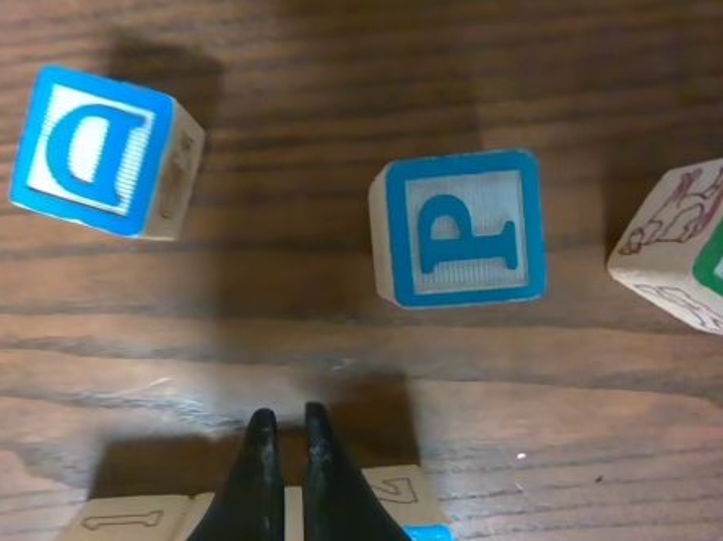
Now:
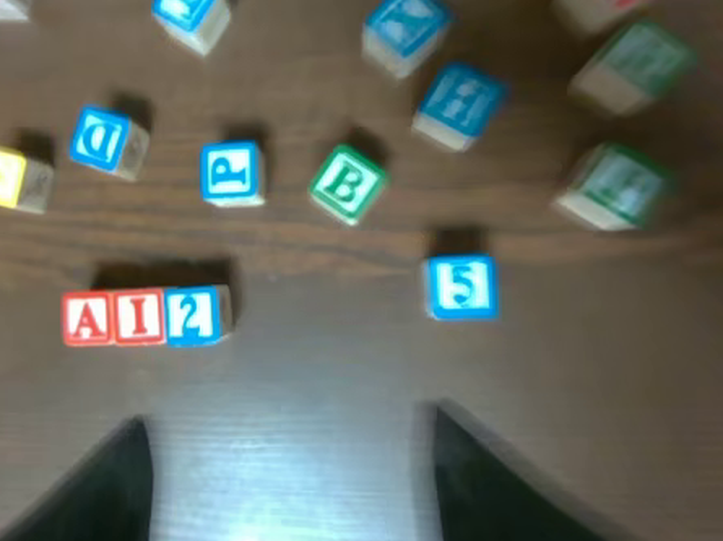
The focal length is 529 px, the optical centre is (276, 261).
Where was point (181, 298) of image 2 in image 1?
out of view
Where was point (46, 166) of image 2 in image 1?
out of view
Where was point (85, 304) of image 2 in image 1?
out of view
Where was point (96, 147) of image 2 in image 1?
[85, 170]
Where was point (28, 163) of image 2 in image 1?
out of view
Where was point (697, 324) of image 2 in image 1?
out of view
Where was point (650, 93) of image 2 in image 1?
out of view
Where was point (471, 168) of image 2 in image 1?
out of view
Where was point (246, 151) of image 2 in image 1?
[510, 175]
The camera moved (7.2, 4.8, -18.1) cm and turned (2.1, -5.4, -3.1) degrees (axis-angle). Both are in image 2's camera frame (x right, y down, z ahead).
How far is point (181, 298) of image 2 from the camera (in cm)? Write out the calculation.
Match in image 1: out of view, so can't triangulate
Depth ≈ 28.3 cm
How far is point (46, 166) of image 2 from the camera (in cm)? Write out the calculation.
Match in image 1: out of view, so can't triangulate
Depth ≈ 32.1 cm
